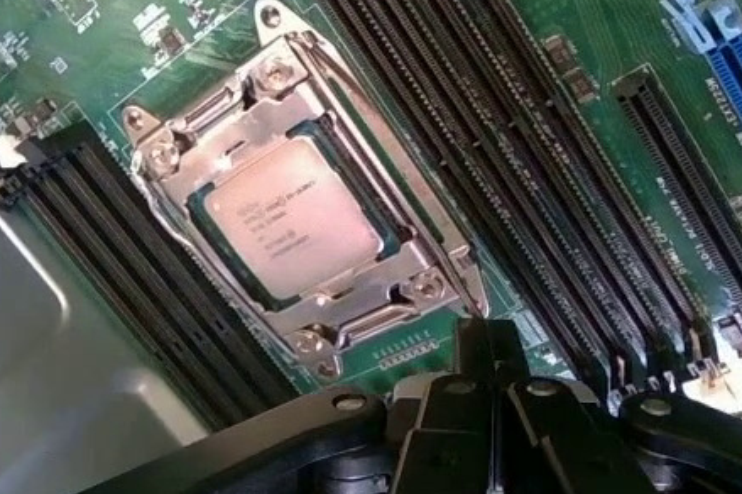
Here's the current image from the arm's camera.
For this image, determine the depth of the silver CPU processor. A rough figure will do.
7 in

